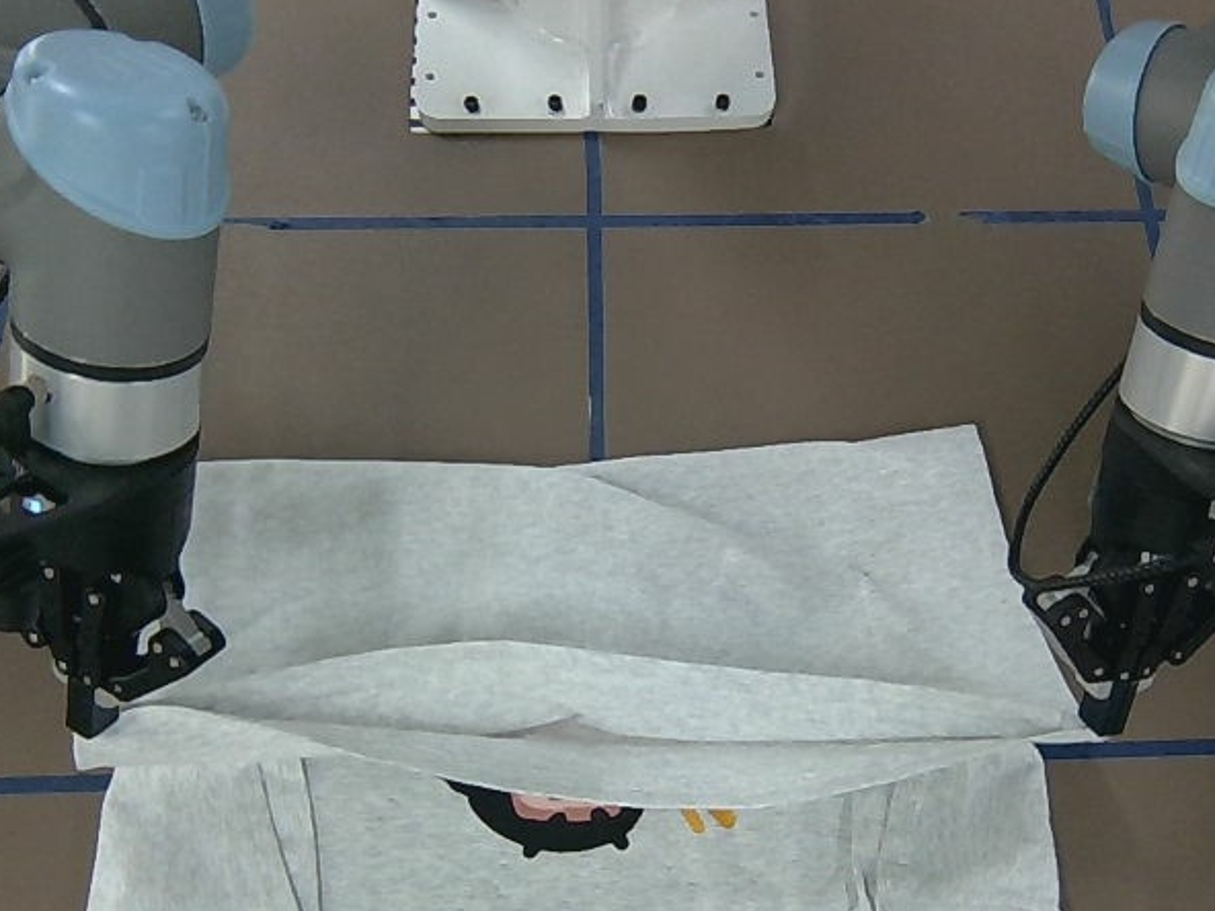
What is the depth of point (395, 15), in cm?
106.9
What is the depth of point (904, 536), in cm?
89.5
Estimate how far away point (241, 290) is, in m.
0.96
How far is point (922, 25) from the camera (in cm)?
109.0
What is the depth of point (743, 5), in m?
1.07
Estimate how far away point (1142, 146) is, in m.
0.73
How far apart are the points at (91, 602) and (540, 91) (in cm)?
55.6
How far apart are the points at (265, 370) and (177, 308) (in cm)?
39.9
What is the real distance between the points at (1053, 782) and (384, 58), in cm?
71.0
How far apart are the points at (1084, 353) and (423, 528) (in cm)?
46.1
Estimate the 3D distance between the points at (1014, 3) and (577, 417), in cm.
50.7
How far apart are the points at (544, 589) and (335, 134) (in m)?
0.40
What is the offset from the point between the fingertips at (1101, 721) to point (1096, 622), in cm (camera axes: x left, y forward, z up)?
1.3, -3.7, 5.3
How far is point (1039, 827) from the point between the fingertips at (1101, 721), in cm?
9.1
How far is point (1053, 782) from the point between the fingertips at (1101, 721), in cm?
9.3
